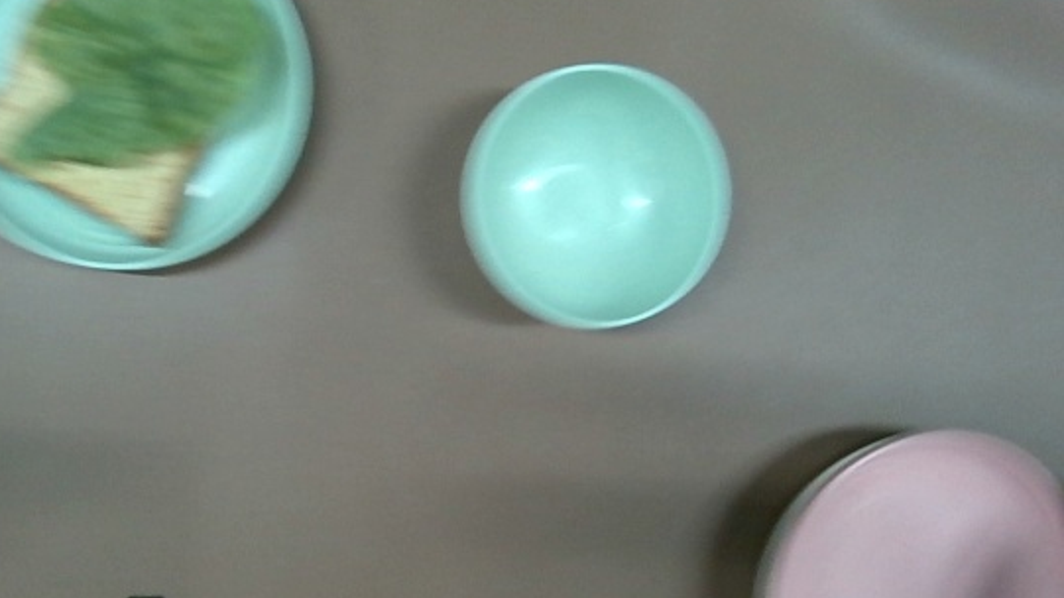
- Check whether the green bowl measures more than 300 millimetres from side to side.
- No
- Measure the pale pink plate near (917, 597) to the green bowl near (598, 193), straight line. Spell it out.
- Three hundred three millimetres
